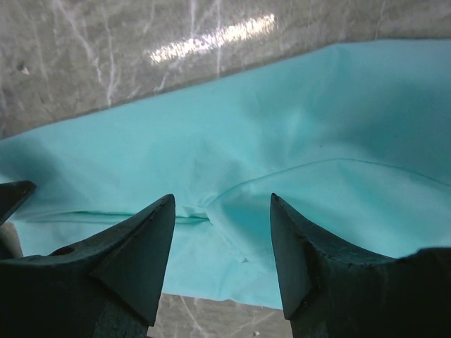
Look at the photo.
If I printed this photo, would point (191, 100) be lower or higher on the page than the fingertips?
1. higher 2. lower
1.
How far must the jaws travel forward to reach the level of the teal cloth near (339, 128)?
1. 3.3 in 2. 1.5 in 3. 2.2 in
3.
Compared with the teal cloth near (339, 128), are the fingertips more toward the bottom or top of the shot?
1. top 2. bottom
2.
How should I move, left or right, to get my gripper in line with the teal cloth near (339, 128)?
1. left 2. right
2.
